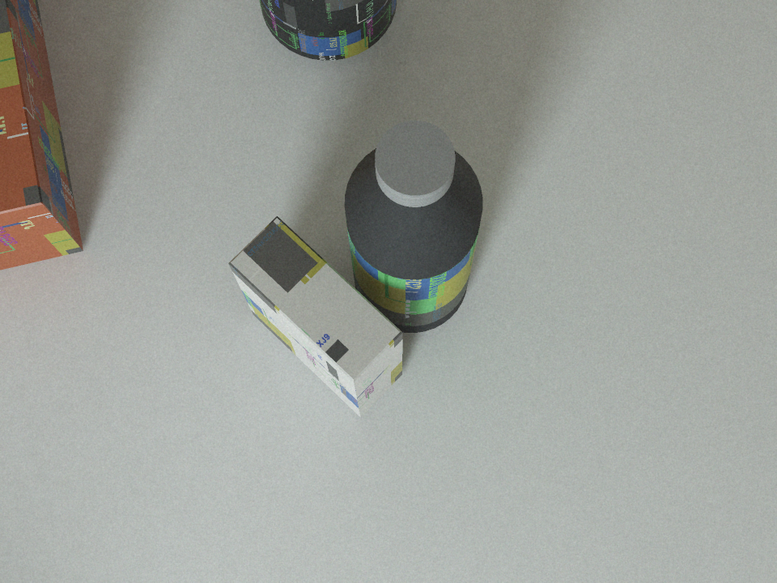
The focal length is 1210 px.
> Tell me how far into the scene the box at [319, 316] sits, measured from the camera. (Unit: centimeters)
50.8 cm
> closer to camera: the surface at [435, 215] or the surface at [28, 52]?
the surface at [435, 215]
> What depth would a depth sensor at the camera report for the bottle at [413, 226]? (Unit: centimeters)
47.2 cm
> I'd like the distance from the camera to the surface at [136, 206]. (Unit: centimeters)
62.0 cm
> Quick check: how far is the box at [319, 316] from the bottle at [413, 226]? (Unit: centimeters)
6.4 cm
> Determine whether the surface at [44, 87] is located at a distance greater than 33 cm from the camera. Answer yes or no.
yes
